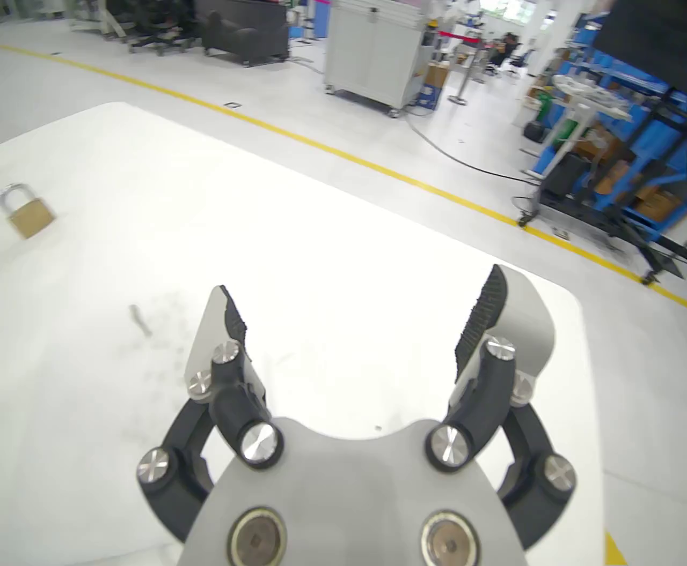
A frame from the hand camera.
* **3D dist the key at column 139, row 320 to the spot at column 553, row 19:** 782.4 cm
* **3D dist the spot at column 311, row 385 to the spot at column 560, row 155:** 278.2 cm
* **3D dist the spot at column 505, row 216 to the spot at column 401, row 227:** 172.8 cm
